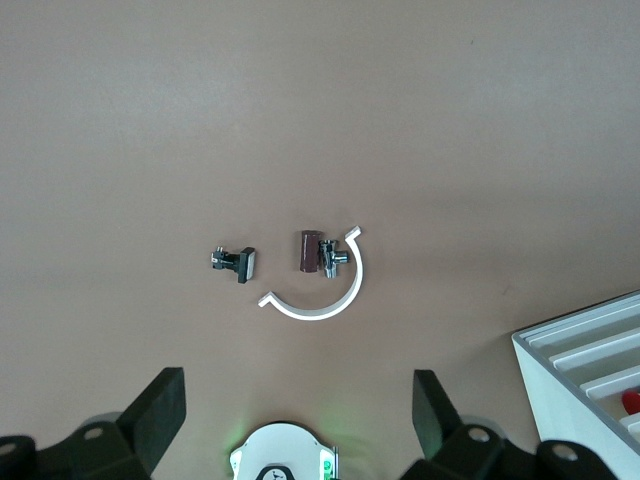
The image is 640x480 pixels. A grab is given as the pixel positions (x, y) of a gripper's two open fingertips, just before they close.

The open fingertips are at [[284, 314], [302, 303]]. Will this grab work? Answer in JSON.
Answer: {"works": true}

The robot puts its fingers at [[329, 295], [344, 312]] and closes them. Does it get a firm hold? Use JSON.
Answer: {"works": true}

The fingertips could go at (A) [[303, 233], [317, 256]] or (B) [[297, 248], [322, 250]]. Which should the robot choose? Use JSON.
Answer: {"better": "B", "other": "too_narrow"}

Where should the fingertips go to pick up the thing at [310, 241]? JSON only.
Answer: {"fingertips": [[295, 249], [324, 250]]}

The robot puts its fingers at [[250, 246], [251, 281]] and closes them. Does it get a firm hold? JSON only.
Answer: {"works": true}

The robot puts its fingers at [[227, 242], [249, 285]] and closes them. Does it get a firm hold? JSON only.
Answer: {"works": true}

